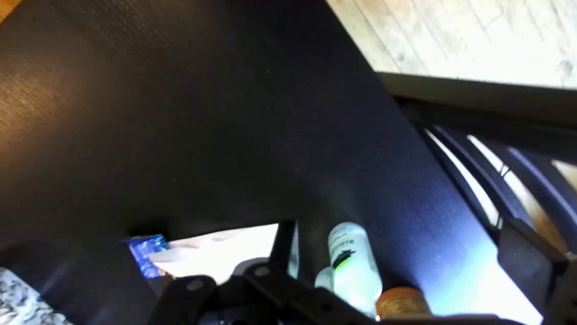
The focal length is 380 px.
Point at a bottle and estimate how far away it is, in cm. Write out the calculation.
Location: (356, 276)
Edges: (332, 273), (376, 268)
Apparent span = √((376 − 332)² + (273 − 268)²) = 44 px
Actual span ≈ 4.6 cm
Distance from the camera = focal length × actual span ÷ apparent span = 380 × 4.6 ÷ 44 = 39.7 cm
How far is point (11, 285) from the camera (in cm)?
43.7
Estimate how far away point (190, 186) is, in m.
0.423
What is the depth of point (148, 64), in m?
0.362
